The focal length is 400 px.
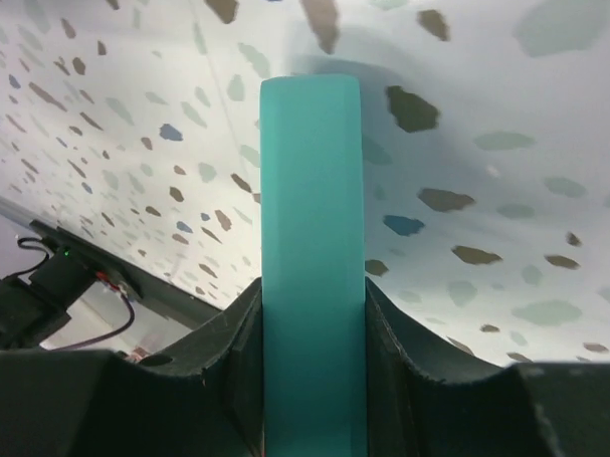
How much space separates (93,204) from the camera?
1.267 ft

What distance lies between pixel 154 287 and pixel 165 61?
36.2 centimetres

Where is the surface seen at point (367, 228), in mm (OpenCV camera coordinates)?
(30, 0, 187)

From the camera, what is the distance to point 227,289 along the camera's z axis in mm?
357

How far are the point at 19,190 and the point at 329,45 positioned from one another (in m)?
0.525

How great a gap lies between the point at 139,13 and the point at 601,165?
17.6 centimetres

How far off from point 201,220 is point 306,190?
7.19 inches

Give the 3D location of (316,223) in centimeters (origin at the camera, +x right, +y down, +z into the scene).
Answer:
(0.3, -0.1, 11.1)

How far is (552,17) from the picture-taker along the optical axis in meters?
0.091

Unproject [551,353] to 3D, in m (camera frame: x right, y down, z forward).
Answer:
(0.116, 0.059, 0.180)

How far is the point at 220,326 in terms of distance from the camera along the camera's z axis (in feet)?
0.316

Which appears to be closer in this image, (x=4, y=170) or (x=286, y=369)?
(x=286, y=369)

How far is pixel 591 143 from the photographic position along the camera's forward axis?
106 mm

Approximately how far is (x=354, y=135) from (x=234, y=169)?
11.1 centimetres

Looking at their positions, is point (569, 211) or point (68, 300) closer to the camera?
point (569, 211)

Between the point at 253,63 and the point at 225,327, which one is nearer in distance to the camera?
the point at 225,327

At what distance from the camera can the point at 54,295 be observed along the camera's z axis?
49.7cm

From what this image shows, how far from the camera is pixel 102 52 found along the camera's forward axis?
19.7cm

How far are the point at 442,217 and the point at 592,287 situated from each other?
2.34 inches

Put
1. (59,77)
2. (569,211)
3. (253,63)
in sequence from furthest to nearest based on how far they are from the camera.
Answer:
(59,77)
(253,63)
(569,211)

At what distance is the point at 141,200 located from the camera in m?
0.311

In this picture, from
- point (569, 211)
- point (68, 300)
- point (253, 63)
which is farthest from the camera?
point (68, 300)

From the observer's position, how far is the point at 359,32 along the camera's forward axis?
120mm
